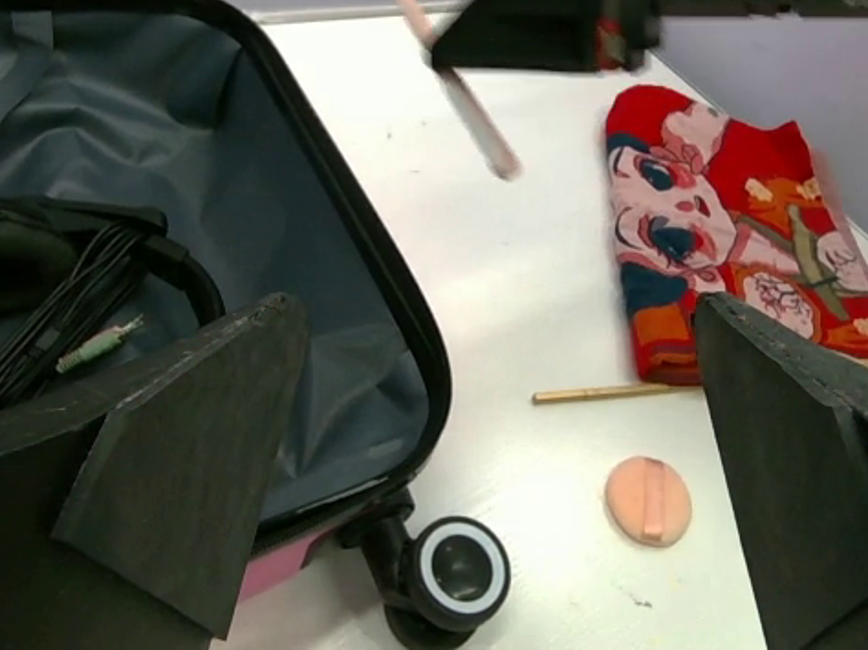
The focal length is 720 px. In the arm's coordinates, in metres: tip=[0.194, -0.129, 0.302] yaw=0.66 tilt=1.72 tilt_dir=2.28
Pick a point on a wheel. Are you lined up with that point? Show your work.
Wheel: at (456, 575)
Spot straight below the gripper: below the picture
Offset right in the picture ≈ 0.055 m
Offset up in the picture ≈ 0.051 m
Picture right, in the arm's axes = (cos(yaw), sin(yaw)) = (cos(0.66), sin(0.66)) = (0.790, 0.613)
Picture up, in the arm's axes = (-sin(yaw), cos(yaw)) = (-0.613, 0.790)
Move = offset right × picture right + offset up × picture up = 0.055 × (0.790, 0.613) + 0.051 × (-0.613, 0.790) = (0.012, 0.074) m
Target = tip + move = (0.194, -0.129) + (0.012, 0.074) = (0.206, -0.055) m
Length of the move = √(0.012² + 0.074²) = 0.075 m
Lined up (within 0.02 m)? 0.075 ≥ 0.02, so no
